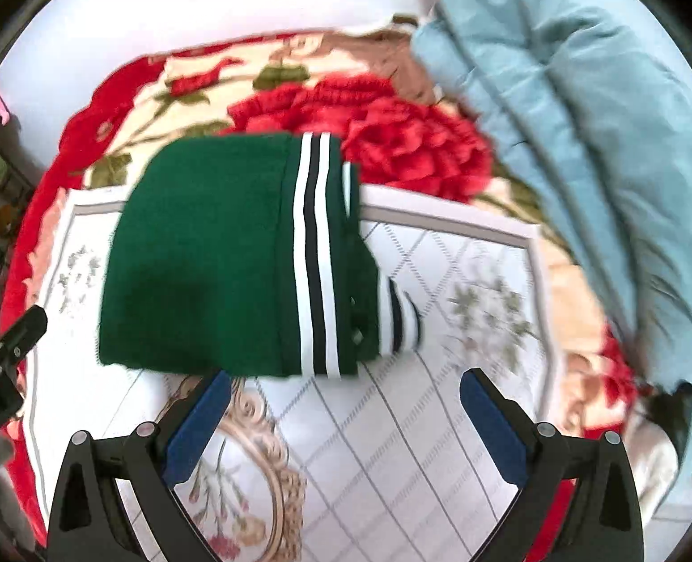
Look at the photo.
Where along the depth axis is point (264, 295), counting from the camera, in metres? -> about 0.184 metres
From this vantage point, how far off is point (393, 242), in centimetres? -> about 28.4 centimetres
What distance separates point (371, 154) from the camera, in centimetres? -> about 32.9 centimetres
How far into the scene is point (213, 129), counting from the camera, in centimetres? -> about 34.5 centimetres
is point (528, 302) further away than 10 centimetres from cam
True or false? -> true
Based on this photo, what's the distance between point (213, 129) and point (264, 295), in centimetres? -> about 32.9 centimetres
